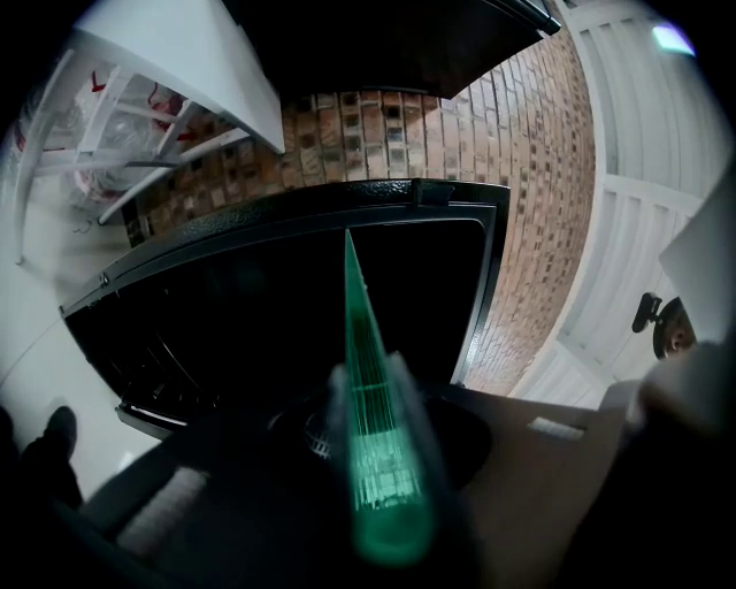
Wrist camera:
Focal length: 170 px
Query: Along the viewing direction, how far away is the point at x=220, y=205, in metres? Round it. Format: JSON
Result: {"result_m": 0.39}
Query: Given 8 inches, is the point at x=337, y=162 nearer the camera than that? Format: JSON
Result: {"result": false}
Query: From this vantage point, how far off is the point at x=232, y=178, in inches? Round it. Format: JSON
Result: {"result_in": 14}
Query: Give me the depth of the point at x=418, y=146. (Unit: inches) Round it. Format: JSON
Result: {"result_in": 16}
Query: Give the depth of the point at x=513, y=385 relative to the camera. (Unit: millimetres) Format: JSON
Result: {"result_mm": 1441}
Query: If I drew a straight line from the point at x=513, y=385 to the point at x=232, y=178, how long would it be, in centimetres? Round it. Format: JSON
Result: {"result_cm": 262}
